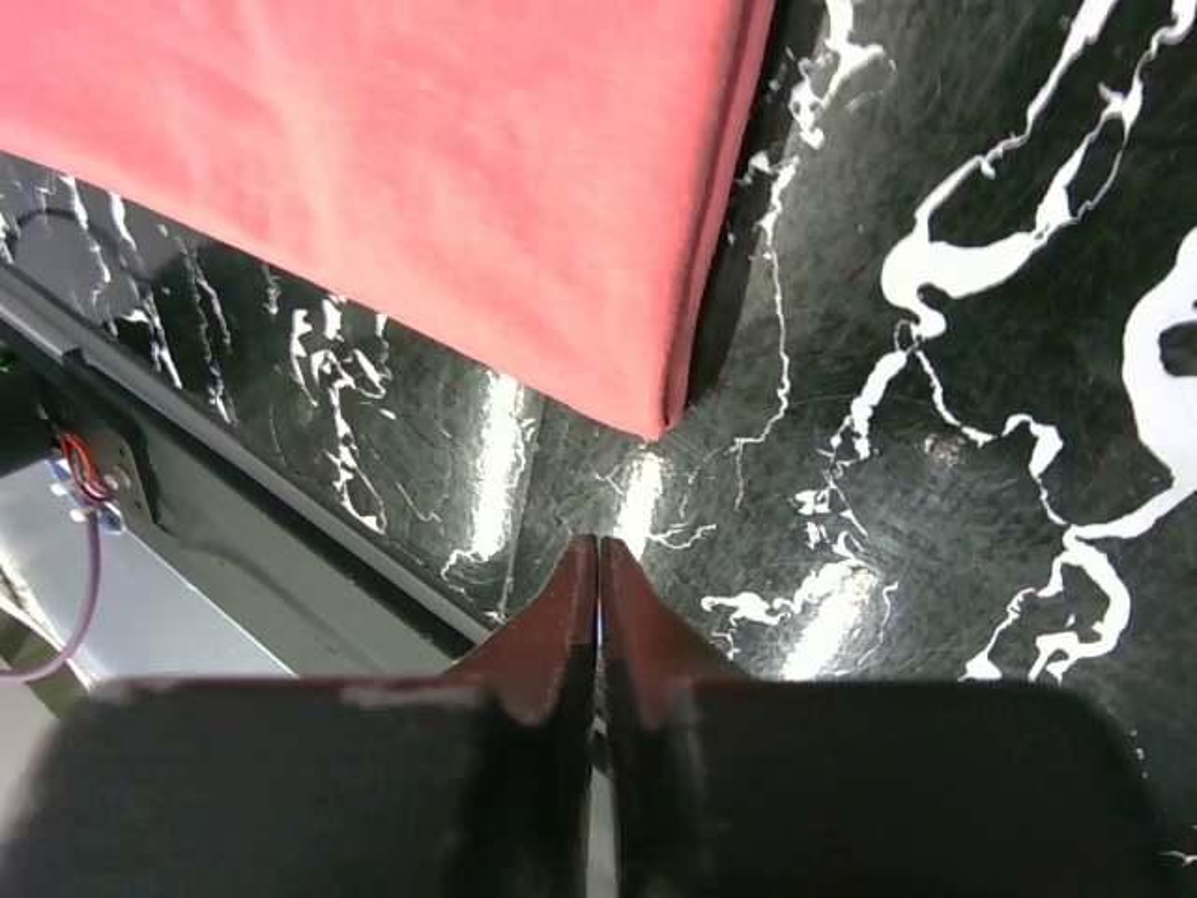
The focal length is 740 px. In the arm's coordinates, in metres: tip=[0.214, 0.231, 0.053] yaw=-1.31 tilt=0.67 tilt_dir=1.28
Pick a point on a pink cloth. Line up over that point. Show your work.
Pink cloth: at (500, 173)
Where the gripper would land: (702, 456)
Gap right in the image ≈ -0.043 m
Gap up in the image ≈ 0.065 m
Image right, in the arm's axes = (cos(yaw), sin(yaw)) = (cos(-1.31), sin(-1.31)) = (0.258, -0.966)
Image up, in the arm's axes = (-sin(yaw), cos(yaw)) = (0.966, 0.258)
Move = gap right * image right + gap up * image up = -0.043 * (0.258, -0.966) + 0.065 * (0.966, 0.258) = (0.052, 0.058) m
Target = tip + move = (0.214, 0.231) + (0.052, 0.058) = (0.266, 0.289) m
Distance to move = sqrt(0.052^2 + 0.058^2) = 0.078 m
Lined up to begin with (within 0.02 m)? 0.078 >= 0.02, so no
